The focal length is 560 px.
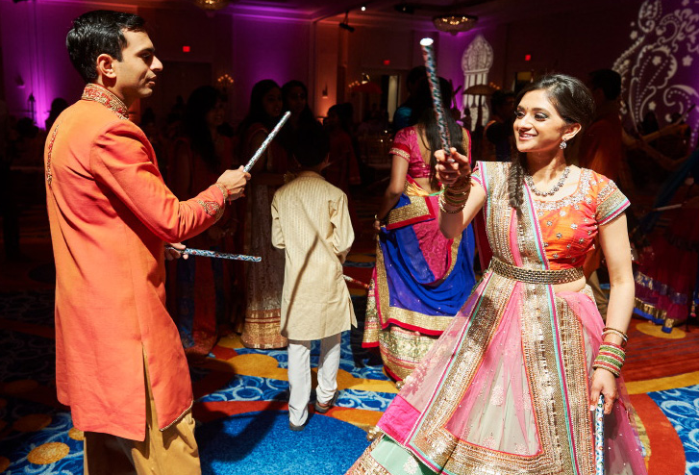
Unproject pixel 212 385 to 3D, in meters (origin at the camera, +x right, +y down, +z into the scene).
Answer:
(-0.70, 0.76, 2.89)

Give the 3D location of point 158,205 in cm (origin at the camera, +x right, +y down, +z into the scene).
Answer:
(-45, -8, 131)

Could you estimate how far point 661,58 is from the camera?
9.46 metres

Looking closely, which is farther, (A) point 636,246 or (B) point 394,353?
(A) point 636,246

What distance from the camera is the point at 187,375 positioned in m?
1.53

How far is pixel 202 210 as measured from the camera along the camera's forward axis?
4.67ft

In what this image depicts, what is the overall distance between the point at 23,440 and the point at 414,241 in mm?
1959

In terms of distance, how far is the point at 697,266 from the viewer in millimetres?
4038

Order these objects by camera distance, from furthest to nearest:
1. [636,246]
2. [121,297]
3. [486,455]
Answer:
1. [636,246]
2. [486,455]
3. [121,297]

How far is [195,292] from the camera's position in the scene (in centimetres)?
323

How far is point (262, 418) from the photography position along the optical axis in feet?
8.47

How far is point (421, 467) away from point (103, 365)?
3.21 ft

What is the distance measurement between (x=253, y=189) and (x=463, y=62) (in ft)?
41.0

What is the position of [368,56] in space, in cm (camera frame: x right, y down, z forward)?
(46, -437, 1351)

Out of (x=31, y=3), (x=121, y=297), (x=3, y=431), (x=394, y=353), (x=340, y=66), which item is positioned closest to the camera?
(x=121, y=297)

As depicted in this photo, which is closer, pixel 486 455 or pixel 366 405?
pixel 486 455

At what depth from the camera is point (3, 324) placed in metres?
3.53

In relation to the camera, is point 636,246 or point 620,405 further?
point 636,246

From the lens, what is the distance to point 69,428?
244 cm

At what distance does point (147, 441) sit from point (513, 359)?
1025 mm

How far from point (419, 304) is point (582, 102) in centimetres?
150

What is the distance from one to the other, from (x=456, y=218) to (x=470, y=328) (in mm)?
375

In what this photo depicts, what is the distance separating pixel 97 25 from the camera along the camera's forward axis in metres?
1.39
